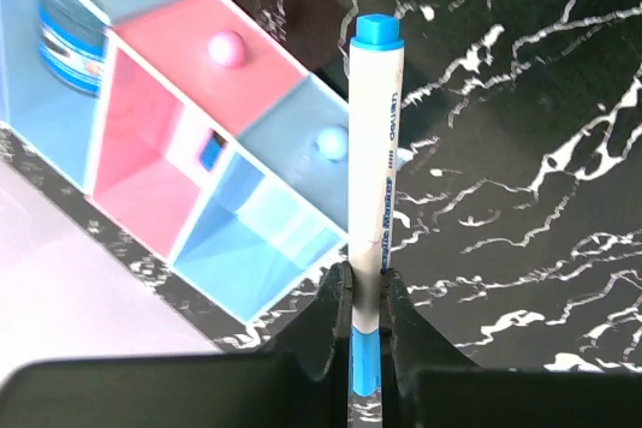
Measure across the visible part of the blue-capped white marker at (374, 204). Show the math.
Physical size ~ 1.2 cm
Edge pixels: (349, 204), (392, 205)
Size in the image = sqrt((392 - 349)**2 + (205 - 204)**2) = 43 px
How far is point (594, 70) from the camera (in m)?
0.206
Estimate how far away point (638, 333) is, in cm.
28.5
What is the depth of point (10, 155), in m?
0.525
